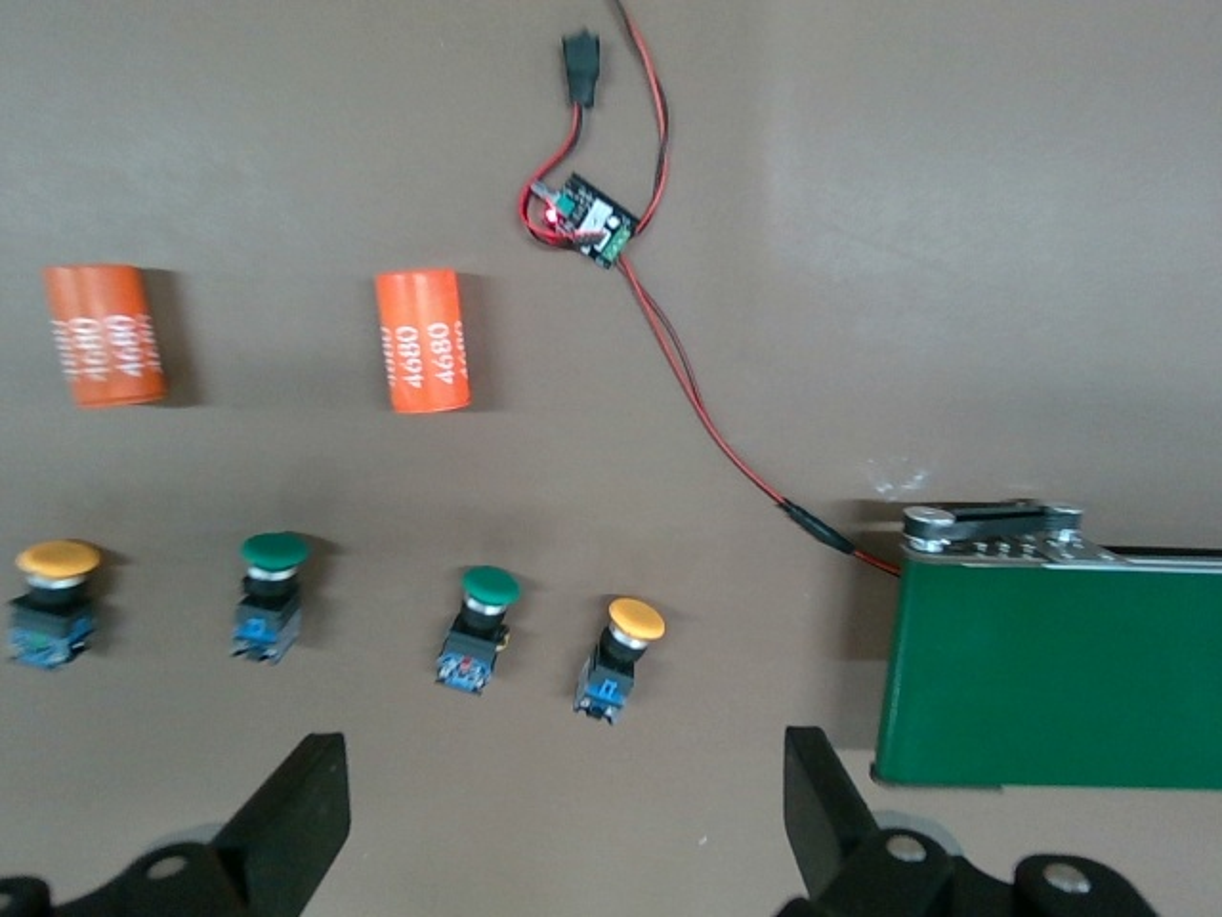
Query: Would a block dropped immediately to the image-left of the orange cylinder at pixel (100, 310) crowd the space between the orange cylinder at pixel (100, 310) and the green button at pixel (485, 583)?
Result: no
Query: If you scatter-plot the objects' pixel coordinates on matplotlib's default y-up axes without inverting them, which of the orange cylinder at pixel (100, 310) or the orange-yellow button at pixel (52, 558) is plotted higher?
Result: the orange-yellow button
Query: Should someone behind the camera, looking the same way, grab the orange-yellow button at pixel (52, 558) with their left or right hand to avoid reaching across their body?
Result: left
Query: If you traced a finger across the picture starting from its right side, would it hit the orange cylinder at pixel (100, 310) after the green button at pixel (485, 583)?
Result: yes
